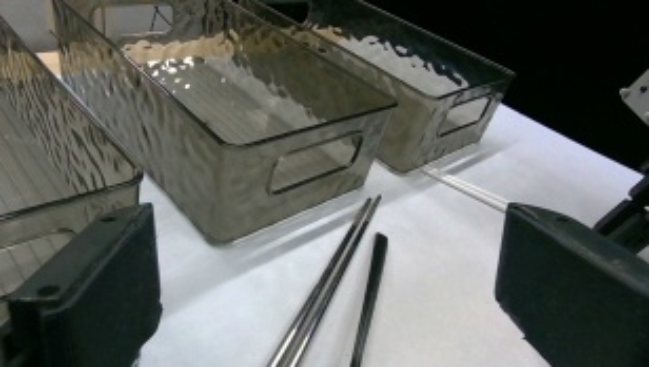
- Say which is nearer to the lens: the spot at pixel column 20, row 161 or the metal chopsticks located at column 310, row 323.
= metal chopsticks located at column 310, row 323
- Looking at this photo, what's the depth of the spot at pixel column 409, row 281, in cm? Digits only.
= 30.3
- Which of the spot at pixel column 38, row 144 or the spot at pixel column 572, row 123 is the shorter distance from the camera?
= spot at pixel column 38, row 144
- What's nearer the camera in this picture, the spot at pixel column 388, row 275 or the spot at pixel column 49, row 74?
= spot at pixel column 49, row 74
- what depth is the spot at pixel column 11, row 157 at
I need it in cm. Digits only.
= 29.7
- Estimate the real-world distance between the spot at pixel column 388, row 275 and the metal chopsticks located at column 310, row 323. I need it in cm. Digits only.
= 7.2
